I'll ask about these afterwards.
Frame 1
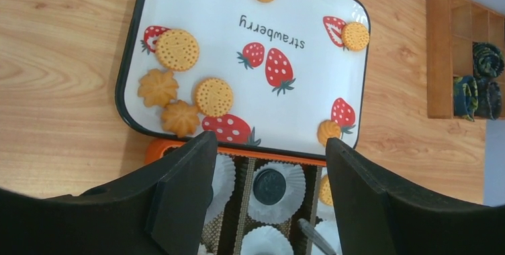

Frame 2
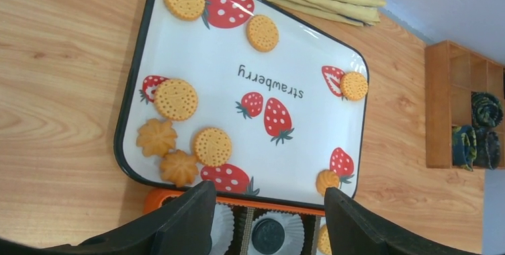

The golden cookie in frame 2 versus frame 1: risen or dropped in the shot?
Dropped
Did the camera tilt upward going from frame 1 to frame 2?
Yes
